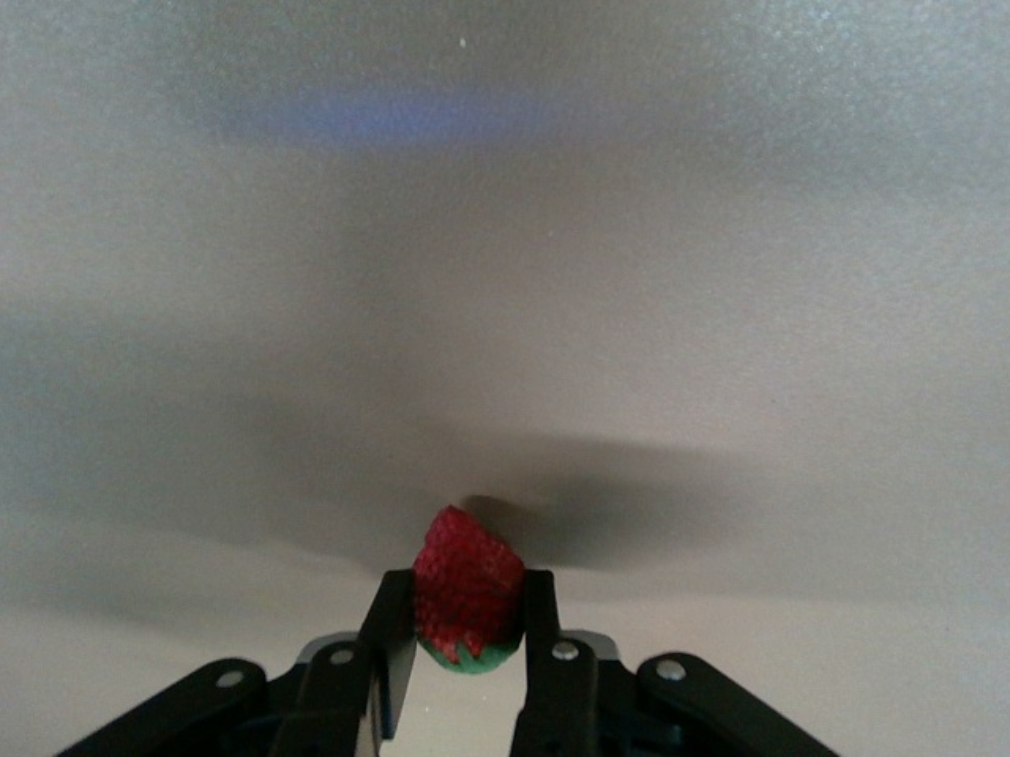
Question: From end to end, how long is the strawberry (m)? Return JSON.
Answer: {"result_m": 0.037}

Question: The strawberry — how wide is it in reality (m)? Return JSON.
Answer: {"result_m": 0.026}

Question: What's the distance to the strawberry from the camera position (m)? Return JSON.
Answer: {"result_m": 0.147}

